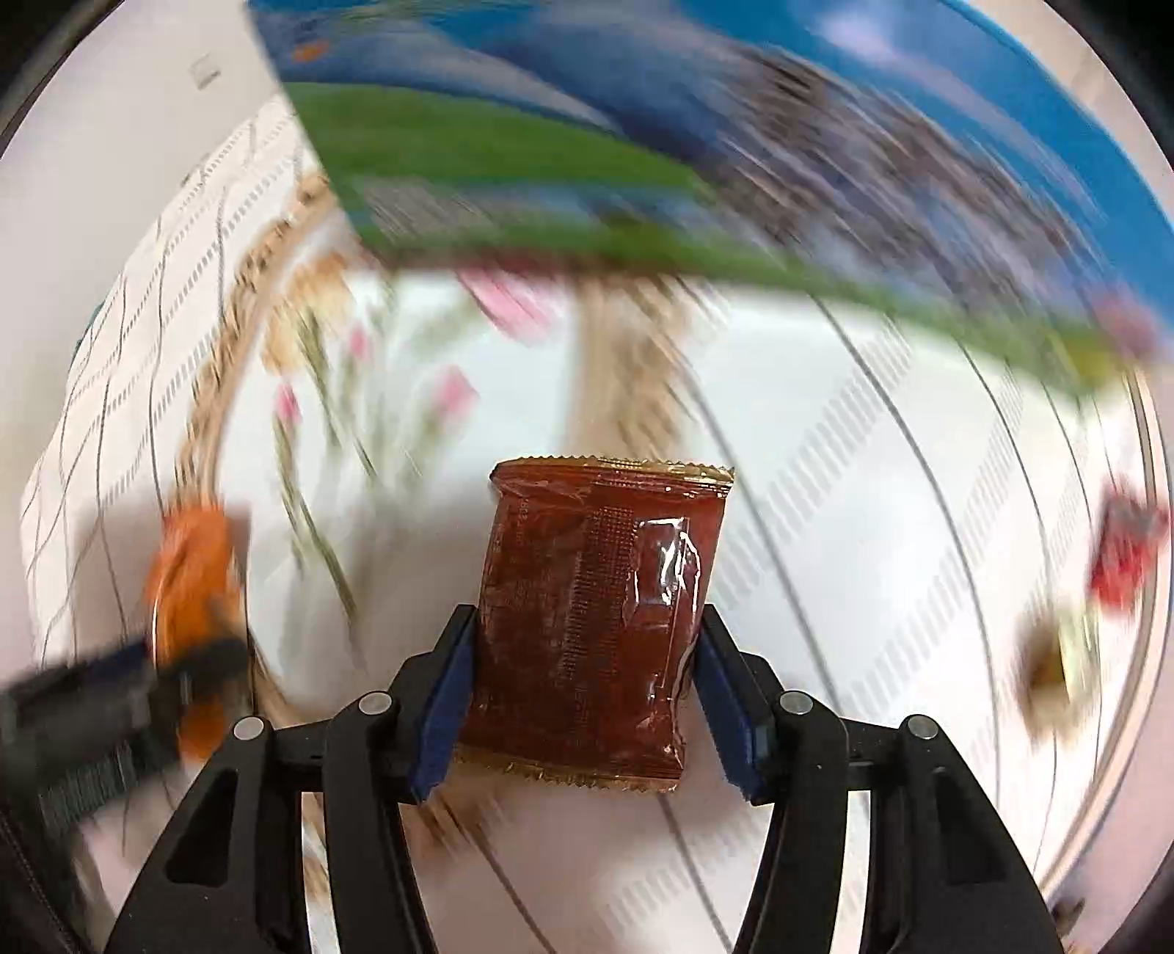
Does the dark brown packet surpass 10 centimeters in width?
no
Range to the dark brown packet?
about 9.1 centimeters
